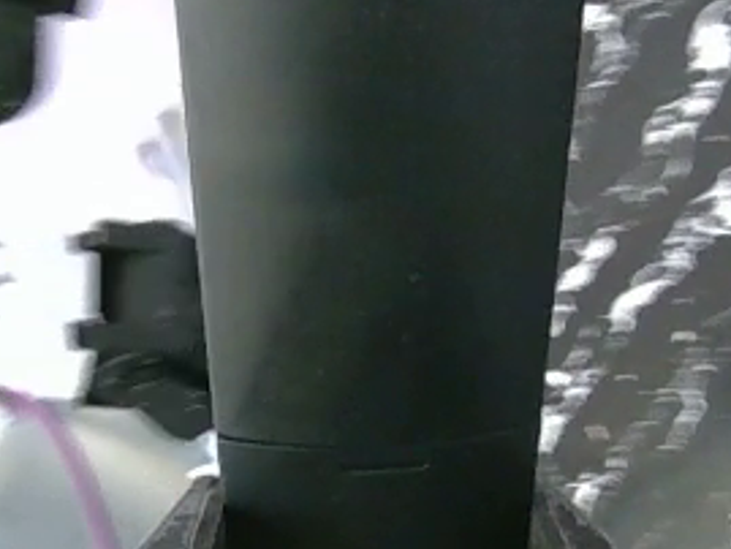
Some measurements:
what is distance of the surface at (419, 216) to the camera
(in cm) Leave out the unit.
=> 11
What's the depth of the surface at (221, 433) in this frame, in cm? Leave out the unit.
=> 12
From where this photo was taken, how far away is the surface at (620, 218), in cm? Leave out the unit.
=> 47
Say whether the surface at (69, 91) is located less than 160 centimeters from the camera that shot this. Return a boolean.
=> true
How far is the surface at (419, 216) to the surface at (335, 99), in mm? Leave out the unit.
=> 14
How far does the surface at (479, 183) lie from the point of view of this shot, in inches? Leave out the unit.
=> 4
